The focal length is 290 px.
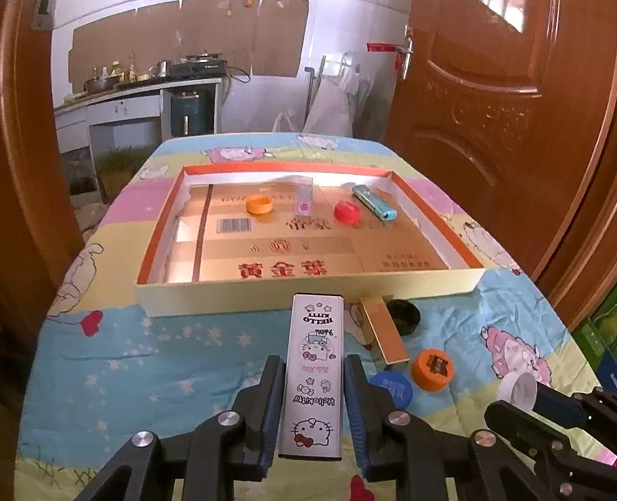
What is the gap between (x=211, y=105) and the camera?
1.503 metres

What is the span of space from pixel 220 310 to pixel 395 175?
31.7 cm

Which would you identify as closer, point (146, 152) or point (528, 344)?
point (528, 344)

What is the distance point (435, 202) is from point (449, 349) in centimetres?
29.6

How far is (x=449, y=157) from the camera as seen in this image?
2.516 feet

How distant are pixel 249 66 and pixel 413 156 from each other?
1.466m

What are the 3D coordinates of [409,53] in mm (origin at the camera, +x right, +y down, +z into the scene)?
(366, -759, 845)

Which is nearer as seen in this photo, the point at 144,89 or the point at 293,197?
the point at 293,197

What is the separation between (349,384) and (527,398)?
11.9cm

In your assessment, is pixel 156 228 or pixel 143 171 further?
pixel 143 171

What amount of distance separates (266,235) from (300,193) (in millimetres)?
72

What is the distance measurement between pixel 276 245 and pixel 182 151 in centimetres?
36.6

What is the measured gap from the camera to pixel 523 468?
4.1cm

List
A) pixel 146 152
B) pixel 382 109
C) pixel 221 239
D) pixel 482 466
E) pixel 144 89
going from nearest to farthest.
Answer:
1. pixel 482 466
2. pixel 221 239
3. pixel 144 89
4. pixel 382 109
5. pixel 146 152

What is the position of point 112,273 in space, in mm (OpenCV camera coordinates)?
(-178, 15, 217)

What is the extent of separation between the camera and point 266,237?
27.8 cm

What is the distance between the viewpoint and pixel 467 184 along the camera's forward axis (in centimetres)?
70.5

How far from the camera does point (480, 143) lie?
2.089 feet

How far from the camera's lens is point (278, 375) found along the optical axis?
104 mm

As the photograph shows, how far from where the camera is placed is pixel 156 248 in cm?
22.3

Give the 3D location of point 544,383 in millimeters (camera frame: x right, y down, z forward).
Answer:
(214, 110, 171)

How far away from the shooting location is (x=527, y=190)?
0.510m

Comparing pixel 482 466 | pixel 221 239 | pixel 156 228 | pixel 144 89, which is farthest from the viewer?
pixel 144 89
